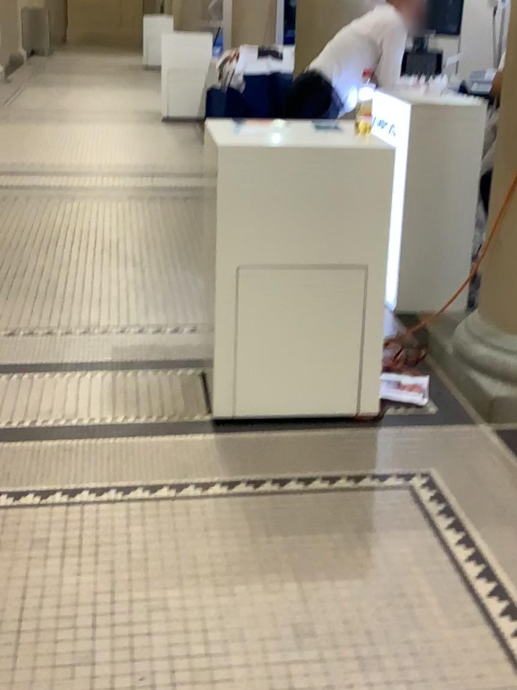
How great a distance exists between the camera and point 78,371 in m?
3.84

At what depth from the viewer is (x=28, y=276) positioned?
4.96 metres

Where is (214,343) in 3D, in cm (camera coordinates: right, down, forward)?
(-15, -1, 332)

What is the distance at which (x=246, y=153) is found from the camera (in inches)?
123

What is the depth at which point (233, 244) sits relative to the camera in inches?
126

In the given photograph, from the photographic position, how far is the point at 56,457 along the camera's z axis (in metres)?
3.17

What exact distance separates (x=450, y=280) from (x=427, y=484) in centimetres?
171

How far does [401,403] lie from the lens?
3.82 meters

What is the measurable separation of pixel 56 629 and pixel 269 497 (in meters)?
0.84

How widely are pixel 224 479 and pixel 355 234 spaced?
0.91m

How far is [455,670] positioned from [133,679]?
73 centimetres

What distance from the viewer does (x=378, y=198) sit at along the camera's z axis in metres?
3.20

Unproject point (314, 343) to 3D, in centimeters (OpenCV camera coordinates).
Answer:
(20, -1, 339)

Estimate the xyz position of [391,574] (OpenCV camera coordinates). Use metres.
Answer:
(0.35, 0.60, 2.61)

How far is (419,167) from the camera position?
4.47 metres

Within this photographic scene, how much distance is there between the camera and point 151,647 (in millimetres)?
2303
